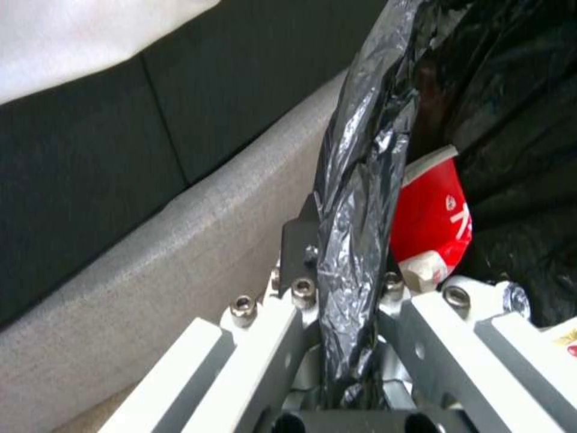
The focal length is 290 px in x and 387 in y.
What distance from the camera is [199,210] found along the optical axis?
0.308 meters

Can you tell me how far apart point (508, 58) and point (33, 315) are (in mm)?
386

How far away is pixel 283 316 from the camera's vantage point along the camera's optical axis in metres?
0.084

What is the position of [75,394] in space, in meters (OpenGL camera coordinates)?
(-0.231, -0.141, -0.311)

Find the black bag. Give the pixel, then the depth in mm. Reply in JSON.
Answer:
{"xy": [354, 211], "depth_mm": 93}

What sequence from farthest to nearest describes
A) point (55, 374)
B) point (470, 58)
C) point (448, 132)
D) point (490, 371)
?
point (55, 374) > point (448, 132) > point (470, 58) > point (490, 371)

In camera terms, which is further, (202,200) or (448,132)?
(202,200)

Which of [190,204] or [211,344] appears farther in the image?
[190,204]

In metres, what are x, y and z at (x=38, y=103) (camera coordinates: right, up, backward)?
(-0.172, 0.061, -0.196)

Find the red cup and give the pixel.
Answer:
(433, 216)

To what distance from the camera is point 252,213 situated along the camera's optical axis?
34.6 cm

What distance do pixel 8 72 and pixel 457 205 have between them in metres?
0.295

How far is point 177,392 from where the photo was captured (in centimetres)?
6.3

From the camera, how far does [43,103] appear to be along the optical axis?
198mm

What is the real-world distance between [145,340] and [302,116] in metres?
0.277

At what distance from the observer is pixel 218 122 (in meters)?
0.303

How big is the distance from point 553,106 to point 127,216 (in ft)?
1.109

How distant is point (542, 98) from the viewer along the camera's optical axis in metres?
0.176

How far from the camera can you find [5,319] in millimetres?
243
